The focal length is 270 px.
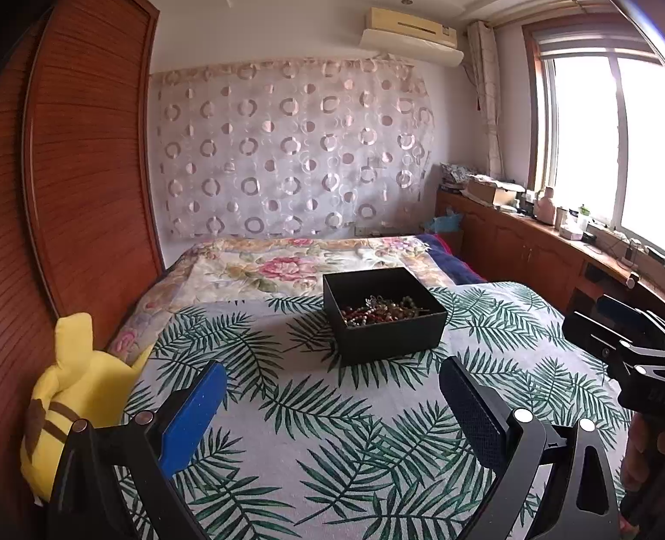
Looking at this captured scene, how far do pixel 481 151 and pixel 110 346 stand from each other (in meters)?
2.678

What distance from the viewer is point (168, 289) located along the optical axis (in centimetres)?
90.5

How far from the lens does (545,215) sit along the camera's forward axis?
4.206 ft

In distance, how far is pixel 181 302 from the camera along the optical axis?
819mm

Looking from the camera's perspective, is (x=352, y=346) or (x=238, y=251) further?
(x=238, y=251)

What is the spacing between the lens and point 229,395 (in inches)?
9.60

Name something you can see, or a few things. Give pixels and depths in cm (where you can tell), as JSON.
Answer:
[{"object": "palm-leaf cloth", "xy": [356, 424], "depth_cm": 21.9}, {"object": "yellow plush toy", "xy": [71, 394]}, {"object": "floral bedspread", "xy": [286, 266], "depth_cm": 122.1}, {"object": "black open box", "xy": [383, 314]}]

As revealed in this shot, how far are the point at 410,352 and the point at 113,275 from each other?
103.1 cm

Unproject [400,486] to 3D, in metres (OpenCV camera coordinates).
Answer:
(0.055, 0.174, 0.156)

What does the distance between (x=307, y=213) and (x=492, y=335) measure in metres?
1.936

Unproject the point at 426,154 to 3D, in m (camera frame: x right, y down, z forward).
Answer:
(0.798, -1.003, 2.035)

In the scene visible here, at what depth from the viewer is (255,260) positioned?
1277mm

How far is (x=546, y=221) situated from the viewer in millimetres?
1284

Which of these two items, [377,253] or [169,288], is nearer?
[169,288]

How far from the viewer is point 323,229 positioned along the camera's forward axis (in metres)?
2.207

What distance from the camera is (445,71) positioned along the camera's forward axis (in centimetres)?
174.0

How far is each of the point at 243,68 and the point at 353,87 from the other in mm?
879

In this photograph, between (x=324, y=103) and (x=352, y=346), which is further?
(x=324, y=103)
